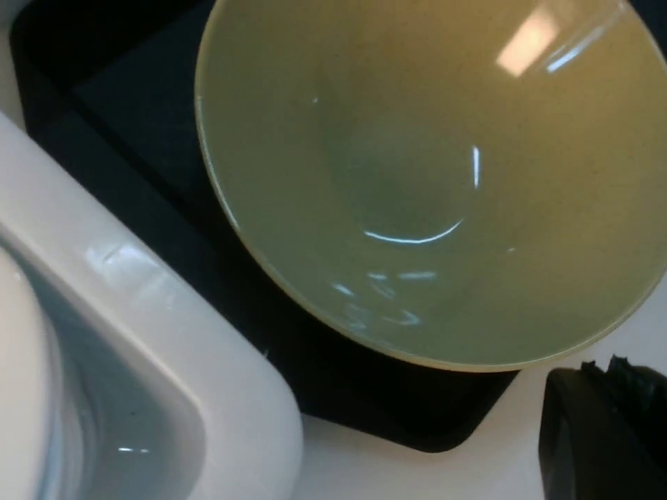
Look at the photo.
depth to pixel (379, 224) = 32.9 cm.
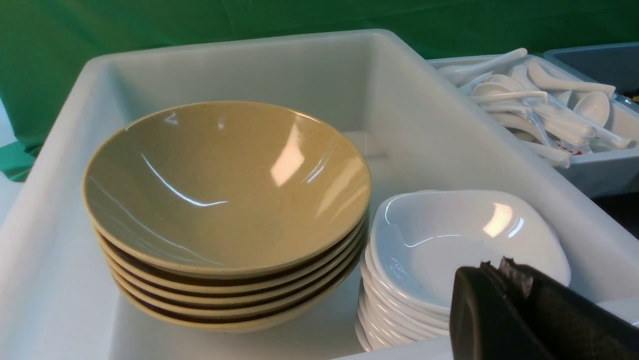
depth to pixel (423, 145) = 52.8 cm.
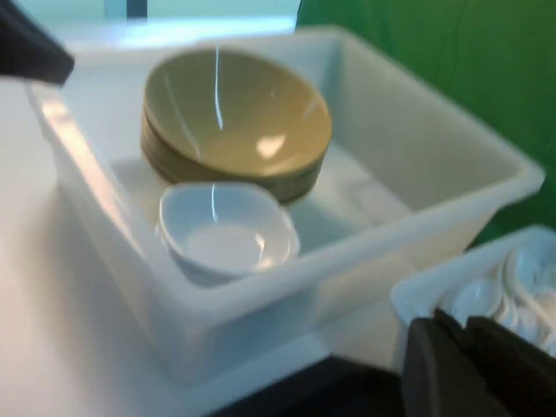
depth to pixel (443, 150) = 73.0 cm.
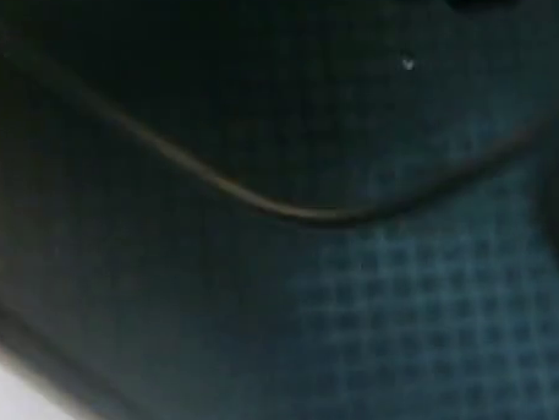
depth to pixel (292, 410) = 38.1 cm.
